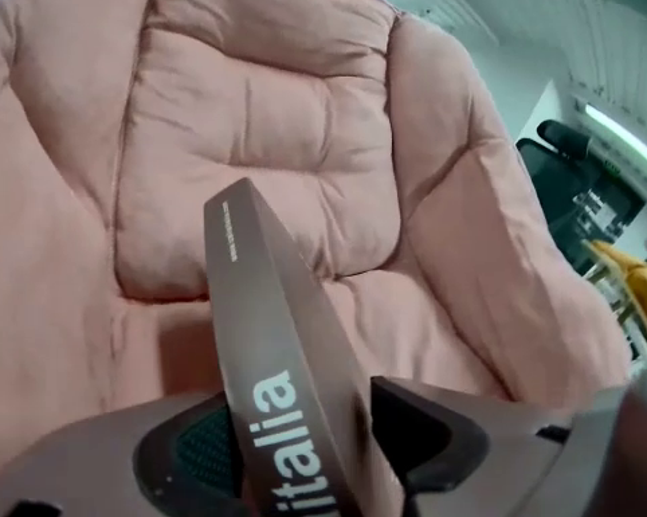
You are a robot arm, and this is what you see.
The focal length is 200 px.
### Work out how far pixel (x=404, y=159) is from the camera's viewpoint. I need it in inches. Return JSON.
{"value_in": 11.2}

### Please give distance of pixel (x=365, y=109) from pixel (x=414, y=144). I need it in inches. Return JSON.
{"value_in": 3.3}

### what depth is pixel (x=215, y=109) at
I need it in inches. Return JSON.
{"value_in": 6.7}

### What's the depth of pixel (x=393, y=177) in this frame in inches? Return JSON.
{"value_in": 11.5}

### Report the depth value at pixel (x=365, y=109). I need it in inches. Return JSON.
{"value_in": 10.0}

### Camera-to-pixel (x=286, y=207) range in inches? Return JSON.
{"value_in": 8.9}

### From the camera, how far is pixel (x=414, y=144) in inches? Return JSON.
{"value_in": 10.8}

